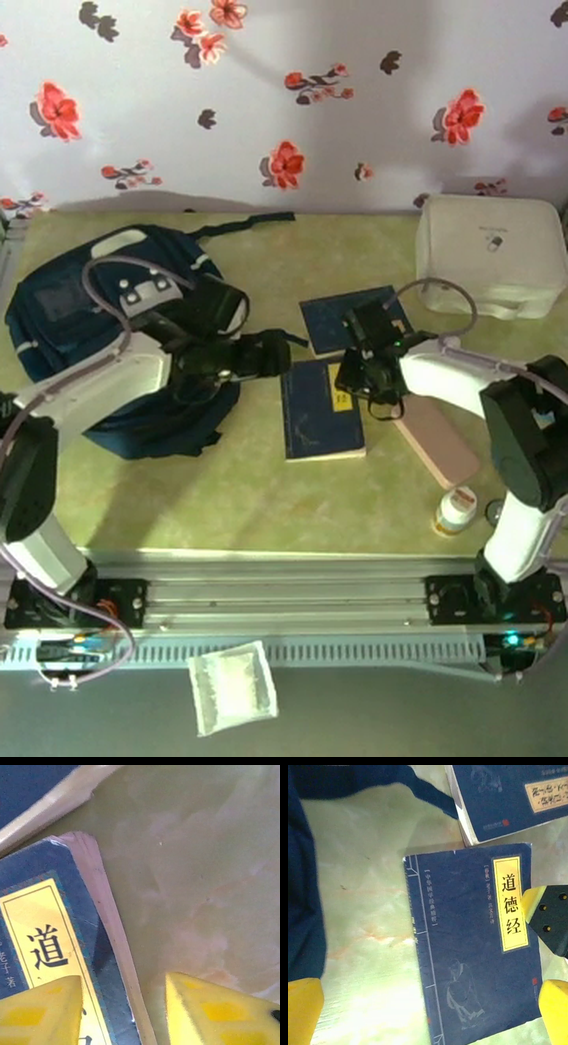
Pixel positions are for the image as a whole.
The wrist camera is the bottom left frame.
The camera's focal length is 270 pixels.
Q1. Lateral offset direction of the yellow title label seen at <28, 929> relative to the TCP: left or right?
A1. left

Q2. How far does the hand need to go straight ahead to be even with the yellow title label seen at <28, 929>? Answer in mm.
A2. 15

